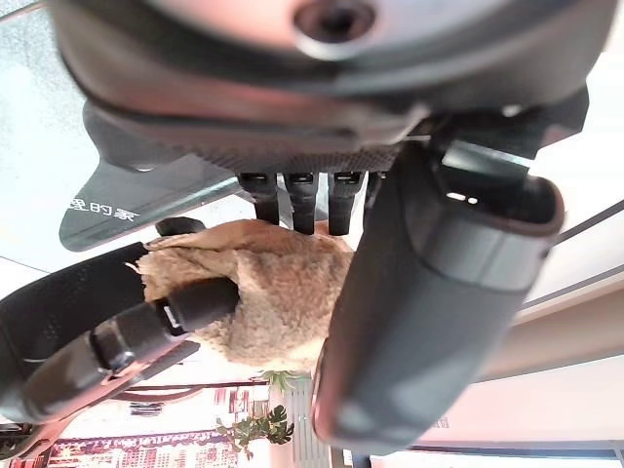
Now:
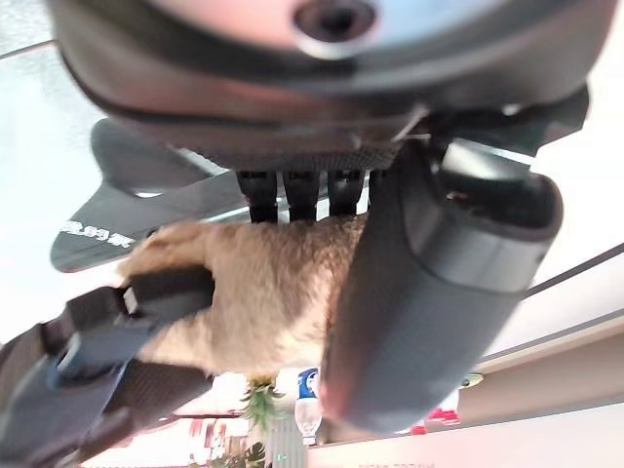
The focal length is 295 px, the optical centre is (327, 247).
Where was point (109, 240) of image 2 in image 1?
[115, 215]
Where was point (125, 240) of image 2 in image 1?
[130, 214]
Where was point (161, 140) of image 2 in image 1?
on the gripper
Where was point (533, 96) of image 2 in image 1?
on the gripper
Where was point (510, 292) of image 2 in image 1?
on the gripper
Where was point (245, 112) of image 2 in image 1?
on the gripper
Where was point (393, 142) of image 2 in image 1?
on the gripper
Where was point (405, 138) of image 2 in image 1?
on the gripper
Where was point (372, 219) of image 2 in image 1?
on the gripper
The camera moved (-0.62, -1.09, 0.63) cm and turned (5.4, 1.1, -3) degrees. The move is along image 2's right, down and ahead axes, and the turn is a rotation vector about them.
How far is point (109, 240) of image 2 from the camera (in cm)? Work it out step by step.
Match in image 1: (115, 215)
Lens distortion: small
With the camera's turn undone = (115, 215) rotated by (-5.4, -1.1, 3) degrees = (109, 231)
Shift in y = 231 − 240 = -9 px, too small to triangulate
Estimated depth ≈ 44.4 cm
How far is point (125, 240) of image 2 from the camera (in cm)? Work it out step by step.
Match in image 1: (130, 214)
Lens distortion: small
With the camera's turn undone = (130, 214) rotated by (-5.4, -1.1, 3) degrees = (125, 231)
Shift in y = 231 − 240 = -9 px, too small to triangulate
Estimated depth ≈ 44.4 cm
